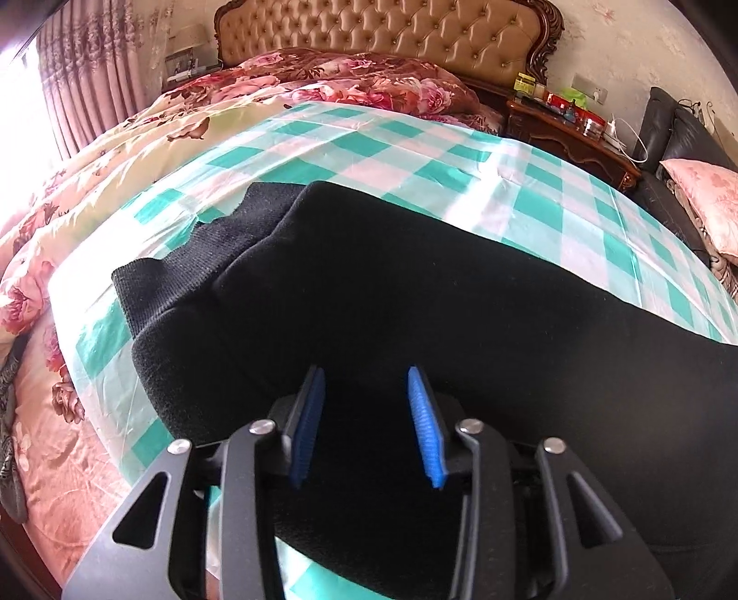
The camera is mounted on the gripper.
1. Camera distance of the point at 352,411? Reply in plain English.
11.4 cm.
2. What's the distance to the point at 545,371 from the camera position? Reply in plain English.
Estimated at 12.3 cm.
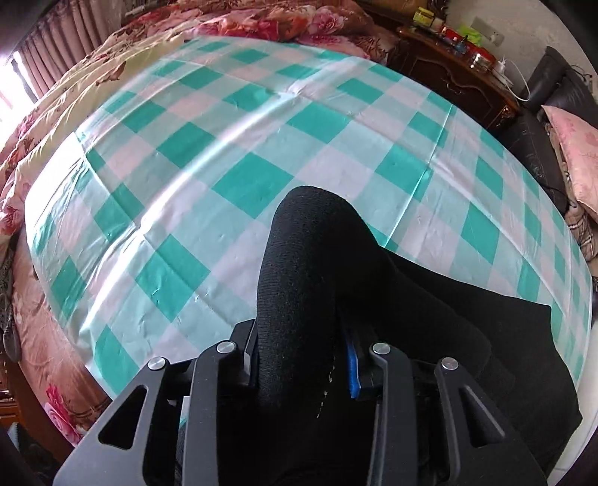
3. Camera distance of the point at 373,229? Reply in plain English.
19.0 cm.
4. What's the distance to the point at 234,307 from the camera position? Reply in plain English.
Estimated at 16.0 cm.
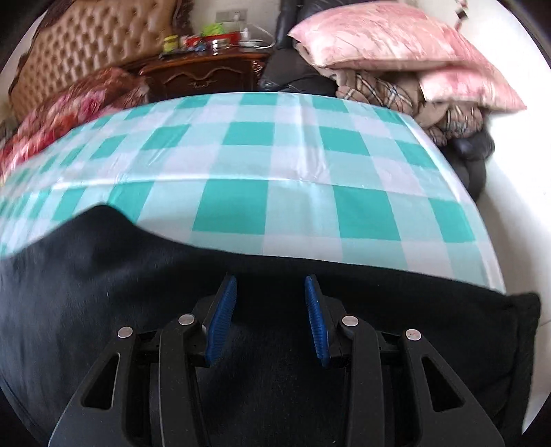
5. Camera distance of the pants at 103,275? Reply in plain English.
10.4 cm.
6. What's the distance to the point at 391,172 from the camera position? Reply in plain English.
Estimated at 19.9 cm.
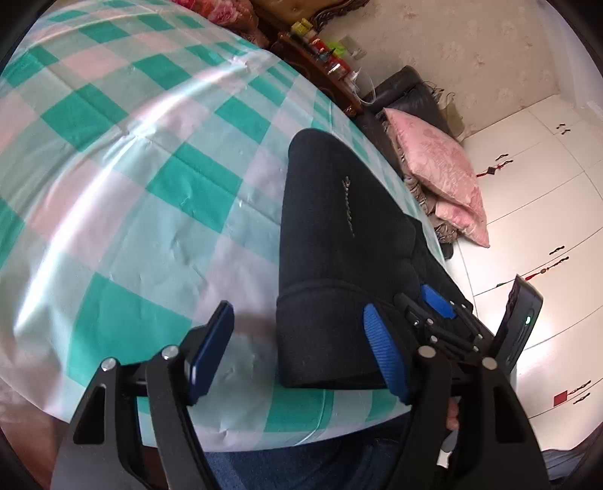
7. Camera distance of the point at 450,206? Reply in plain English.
91.5 cm.
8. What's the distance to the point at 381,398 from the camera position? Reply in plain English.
Estimated at 18.3 cm.
